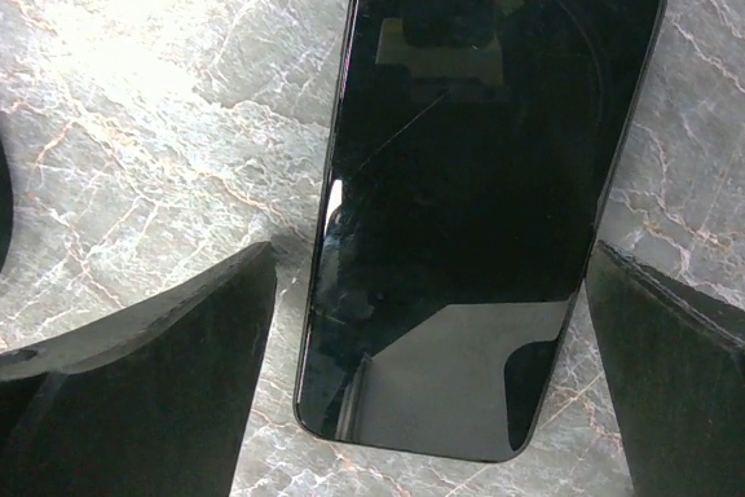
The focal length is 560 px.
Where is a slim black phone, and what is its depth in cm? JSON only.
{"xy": [505, 14], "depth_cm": 12.7}
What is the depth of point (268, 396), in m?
0.17
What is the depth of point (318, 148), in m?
0.15
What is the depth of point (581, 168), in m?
0.14
